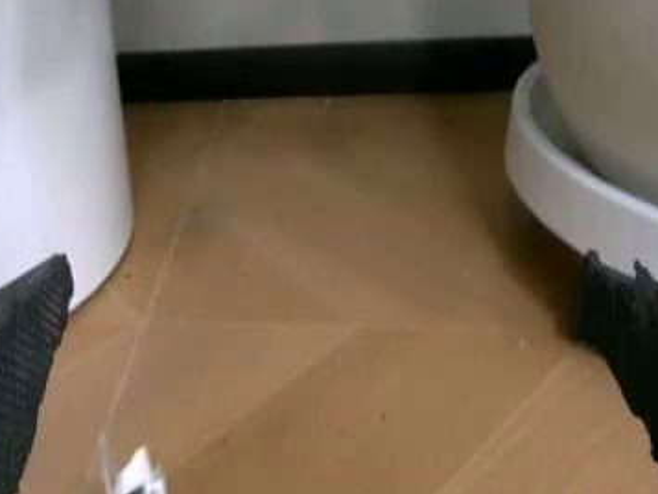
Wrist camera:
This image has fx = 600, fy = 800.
From where the picture was taken, pixel <170, 56> is about 90 cm away.
The range offset of pixel <347, 153> beyond pixel <229, 389> is 29 cm.
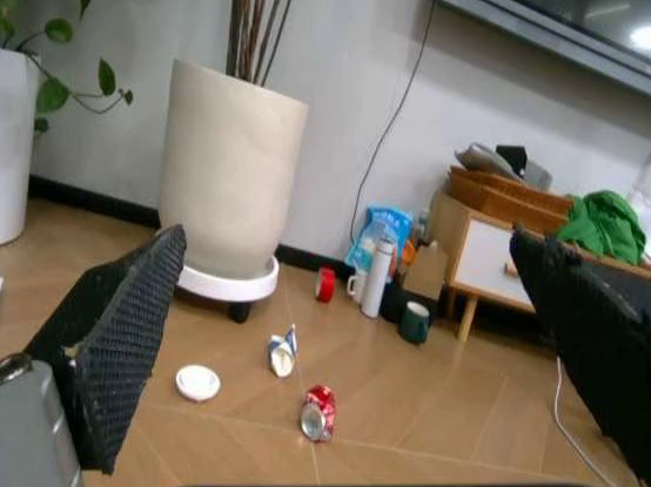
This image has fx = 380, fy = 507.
From where the picture was taken, pixel <301, 41> is about 144 cm away.
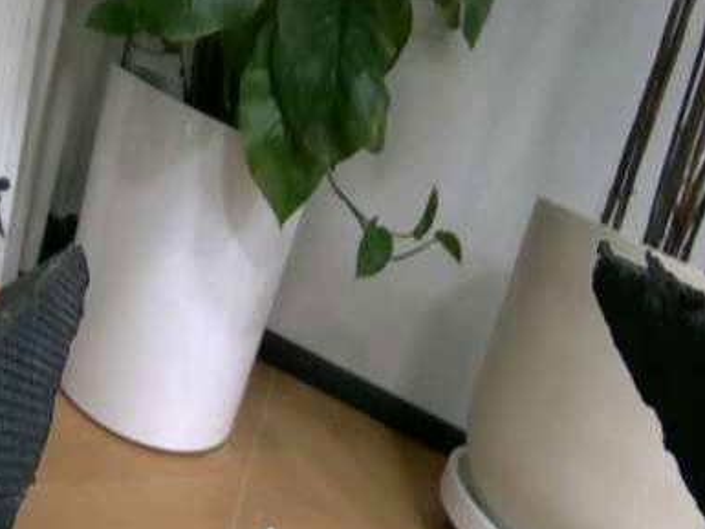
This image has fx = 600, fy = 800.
From where the picture was taken, pixel <343, 392> is about 142 cm away.
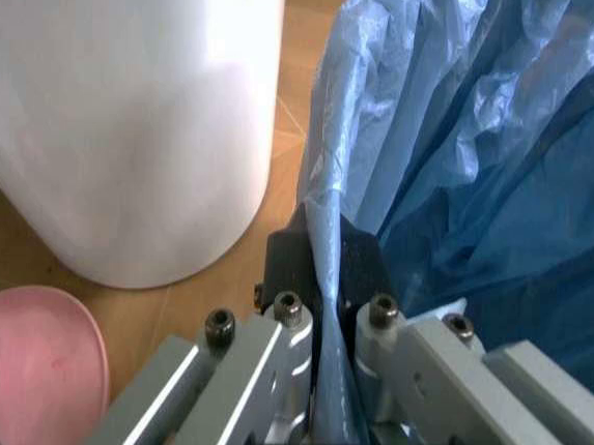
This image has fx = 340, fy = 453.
From where the picture was taken, pixel <572, 132> is about 19 cm away.
